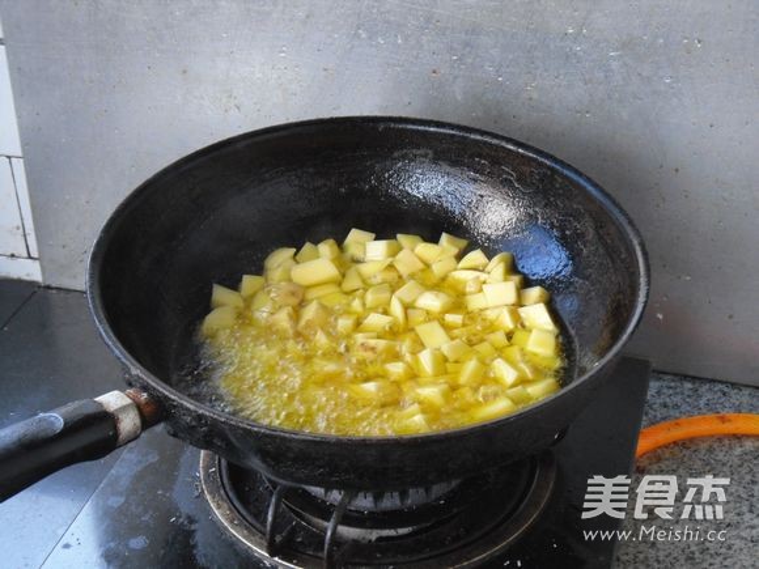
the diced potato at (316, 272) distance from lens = 32.4 in
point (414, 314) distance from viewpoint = 31.4 in
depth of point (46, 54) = 35.8 in
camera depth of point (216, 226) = 32.6 in
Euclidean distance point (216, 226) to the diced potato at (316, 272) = 2.7 in
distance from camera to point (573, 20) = 31.5 in
